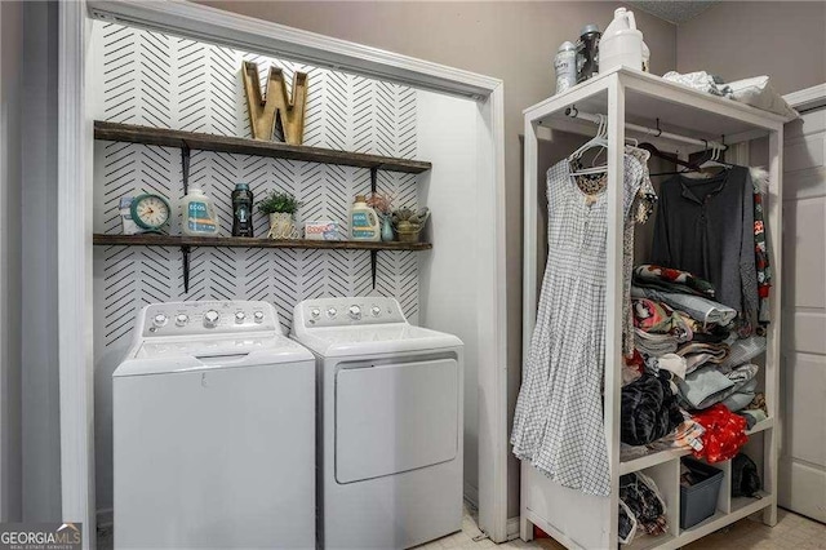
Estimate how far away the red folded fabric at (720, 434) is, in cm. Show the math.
Endpoints: (719, 404), (719, 462)
Actual size ≈ 23.4 cm
Size in the image = 462 - 404 = 58 px
Focal length ≈ 440 px
Distance = focal length · actual size / size in the image = 440 · 23.4 / 58 = 177.5 cm
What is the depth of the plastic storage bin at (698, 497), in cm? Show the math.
Endpoints: (688, 456), (685, 530)
Actual size ≈ 30.7 cm
Size in the image = √((688 - 685)² + (530 - 456)²) = 74 px
Distance = focal length · actual size / size in the image = 440 · 30.7 / 74 = 182.5 cm
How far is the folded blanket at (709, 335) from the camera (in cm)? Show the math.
Endpoints: (693, 334), (730, 334)
Actual size ≈ 16.3 cm
Size in the image = 730 - 693 = 37 px
Distance = focal length · actual size / size in the image = 440 · 16.3 / 37 = 193.8 cm
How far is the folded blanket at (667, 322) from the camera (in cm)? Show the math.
Endpoints: (632, 312), (693, 328)
Actual size ≈ 25.8 cm
Size in the image = √((693 - 632)² + (328 - 312)²) = 63 px
Distance = focal length · actual size / size in the image = 440 · 25.8 / 63 = 180.2 cm
